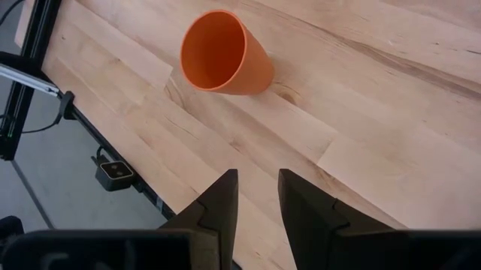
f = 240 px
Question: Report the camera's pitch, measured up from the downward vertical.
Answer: Approximately 28 degrees.

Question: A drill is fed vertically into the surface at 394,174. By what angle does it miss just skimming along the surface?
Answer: Approximately 90 degrees.

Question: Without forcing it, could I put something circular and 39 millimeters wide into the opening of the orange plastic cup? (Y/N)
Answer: Y.

